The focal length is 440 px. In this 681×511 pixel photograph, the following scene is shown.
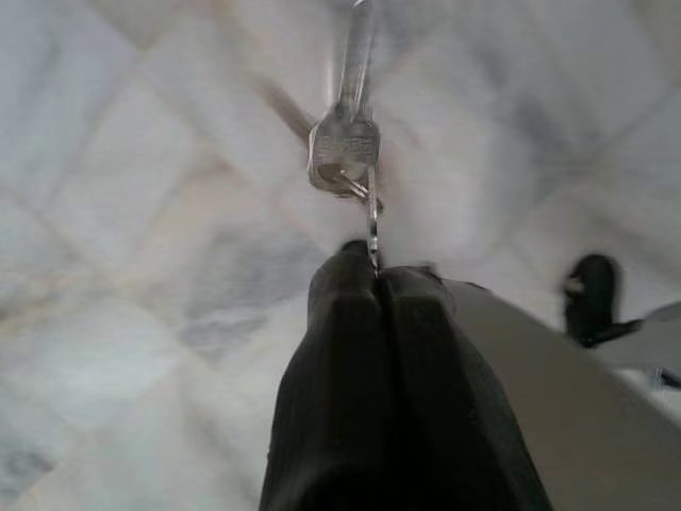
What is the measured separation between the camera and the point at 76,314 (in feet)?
2.155

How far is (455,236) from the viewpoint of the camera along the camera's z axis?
63.7 centimetres

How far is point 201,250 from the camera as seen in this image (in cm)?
63.8

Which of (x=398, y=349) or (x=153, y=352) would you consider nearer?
(x=398, y=349)

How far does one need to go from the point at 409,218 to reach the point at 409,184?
0.160 ft

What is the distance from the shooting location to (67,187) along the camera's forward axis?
2.088 feet

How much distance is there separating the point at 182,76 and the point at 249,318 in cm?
36.0

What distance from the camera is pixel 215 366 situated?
0.659 meters

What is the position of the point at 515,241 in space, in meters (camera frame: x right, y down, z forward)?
(0.250, -0.017, 0.638)

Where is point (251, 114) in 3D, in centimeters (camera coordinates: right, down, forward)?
(-13.1, -19.6, 61.8)

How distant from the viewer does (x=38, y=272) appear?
652 millimetres

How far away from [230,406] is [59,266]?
0.331 m

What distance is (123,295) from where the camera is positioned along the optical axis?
65.0 centimetres

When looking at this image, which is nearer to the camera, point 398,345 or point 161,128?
point 398,345

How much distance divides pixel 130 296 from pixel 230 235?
0.179 meters

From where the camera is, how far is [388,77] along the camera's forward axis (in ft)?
2.014

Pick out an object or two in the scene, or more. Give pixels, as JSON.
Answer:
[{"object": "silver key", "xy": [346, 139]}]
